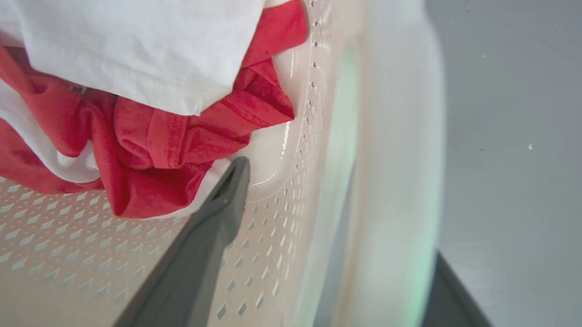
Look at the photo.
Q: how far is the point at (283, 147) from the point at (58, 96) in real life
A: The segment joining the point at (58, 96) and the point at (283, 147) has a length of 14.3 centimeters.
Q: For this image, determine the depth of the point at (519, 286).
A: Looking through the camera, the point at (519, 286) is about 24.8 centimeters away.
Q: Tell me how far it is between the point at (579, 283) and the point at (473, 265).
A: The point at (579, 283) and the point at (473, 265) sit about 11.0 centimeters from each other.
